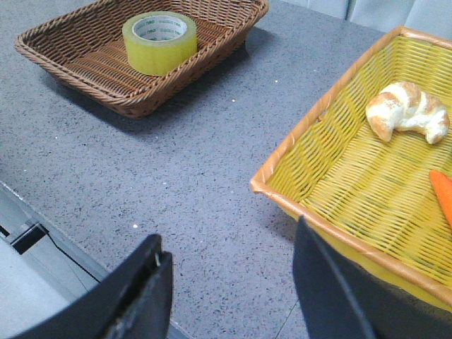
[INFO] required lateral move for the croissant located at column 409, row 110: right
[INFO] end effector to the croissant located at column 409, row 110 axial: 12.9 inches
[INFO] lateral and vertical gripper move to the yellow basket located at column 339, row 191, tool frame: 4.8 inches right / 3.8 inches down
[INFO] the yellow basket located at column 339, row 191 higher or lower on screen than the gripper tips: higher
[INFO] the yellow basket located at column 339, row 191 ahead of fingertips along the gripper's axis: 10.0 inches
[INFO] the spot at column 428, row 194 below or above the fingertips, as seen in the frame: above
